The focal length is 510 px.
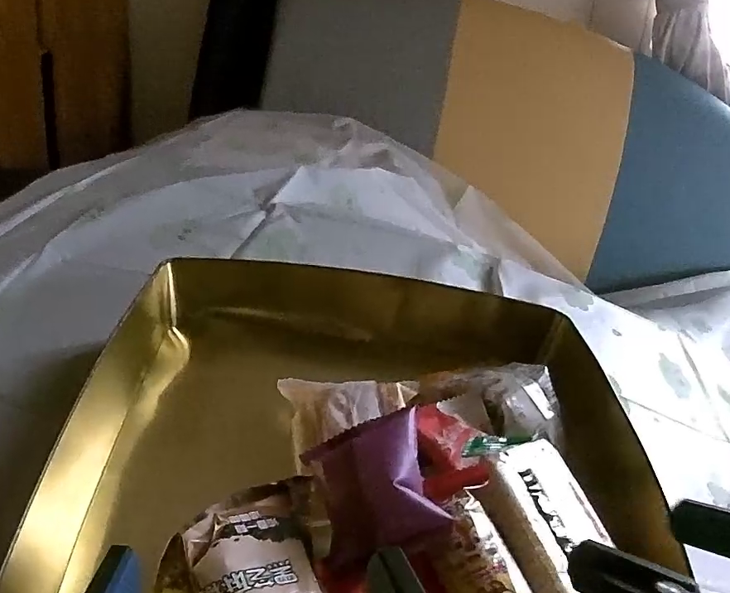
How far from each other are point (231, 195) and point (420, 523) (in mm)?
431

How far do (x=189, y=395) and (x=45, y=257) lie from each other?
0.226 metres

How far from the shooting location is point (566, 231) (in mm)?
1005

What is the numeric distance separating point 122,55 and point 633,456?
150.9 centimetres

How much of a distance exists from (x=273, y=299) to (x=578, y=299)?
0.329 metres

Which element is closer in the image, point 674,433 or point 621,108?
point 674,433

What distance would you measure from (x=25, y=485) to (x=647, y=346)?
0.539 m

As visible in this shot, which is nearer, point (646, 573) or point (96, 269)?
point (646, 573)

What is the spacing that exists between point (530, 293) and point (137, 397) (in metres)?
0.365

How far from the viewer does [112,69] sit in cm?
121.2

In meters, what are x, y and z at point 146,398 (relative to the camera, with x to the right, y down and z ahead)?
(-0.122, 0.055, 0.263)

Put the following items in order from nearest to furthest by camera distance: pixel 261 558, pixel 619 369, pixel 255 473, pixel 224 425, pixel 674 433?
pixel 261 558, pixel 255 473, pixel 224 425, pixel 674 433, pixel 619 369

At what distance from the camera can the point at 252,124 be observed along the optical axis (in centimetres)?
89.5

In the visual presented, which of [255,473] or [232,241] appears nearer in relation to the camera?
[255,473]

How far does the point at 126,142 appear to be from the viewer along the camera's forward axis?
137.4cm

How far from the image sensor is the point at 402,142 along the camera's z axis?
1.017 metres

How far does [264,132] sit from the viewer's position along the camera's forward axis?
2.827 ft

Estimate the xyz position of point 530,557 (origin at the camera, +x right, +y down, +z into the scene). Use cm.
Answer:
(7.4, 10.1, 18.3)

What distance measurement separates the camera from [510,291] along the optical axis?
47.0 centimetres

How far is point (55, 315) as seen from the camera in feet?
1.046

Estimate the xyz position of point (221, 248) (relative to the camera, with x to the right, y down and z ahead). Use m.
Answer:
(-0.123, -0.044, 0.433)

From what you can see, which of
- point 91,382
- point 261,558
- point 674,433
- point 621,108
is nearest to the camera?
point 261,558

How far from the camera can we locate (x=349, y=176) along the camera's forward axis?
654 millimetres
